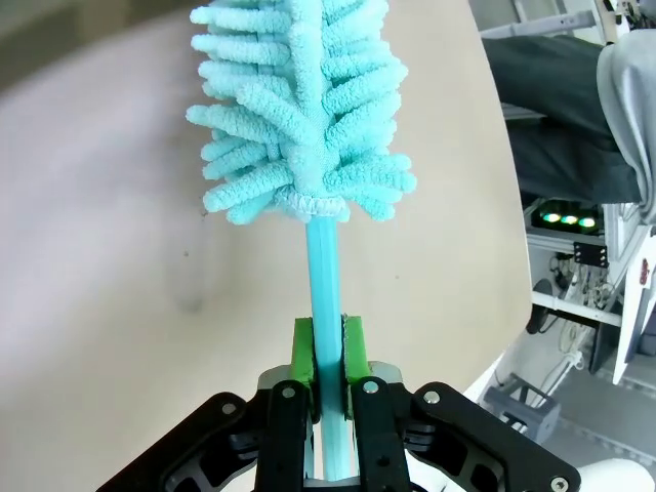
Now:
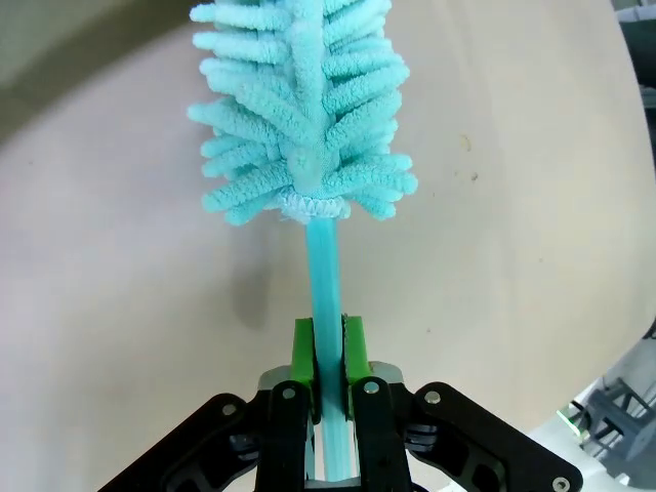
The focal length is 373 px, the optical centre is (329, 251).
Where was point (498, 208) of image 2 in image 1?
[352, 229]
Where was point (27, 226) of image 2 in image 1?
out of view
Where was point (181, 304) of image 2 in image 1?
[58, 343]
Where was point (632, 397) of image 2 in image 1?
[529, 389]
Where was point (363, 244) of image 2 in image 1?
[221, 273]
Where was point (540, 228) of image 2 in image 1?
[397, 244]
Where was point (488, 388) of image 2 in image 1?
hidden
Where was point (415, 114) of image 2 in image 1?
hidden
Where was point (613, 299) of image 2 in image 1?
[482, 303]
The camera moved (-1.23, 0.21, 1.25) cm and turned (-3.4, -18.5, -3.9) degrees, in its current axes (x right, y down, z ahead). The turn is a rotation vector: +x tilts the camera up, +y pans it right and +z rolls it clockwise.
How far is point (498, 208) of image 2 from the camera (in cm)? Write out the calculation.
Match in image 1: (352, 229)
Lens distortion: too large to triangulate
Depth ≈ 22.7 cm
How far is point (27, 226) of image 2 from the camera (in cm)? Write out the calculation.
Match in image 1: out of view, so can't triangulate
Depth ≈ 16.9 cm
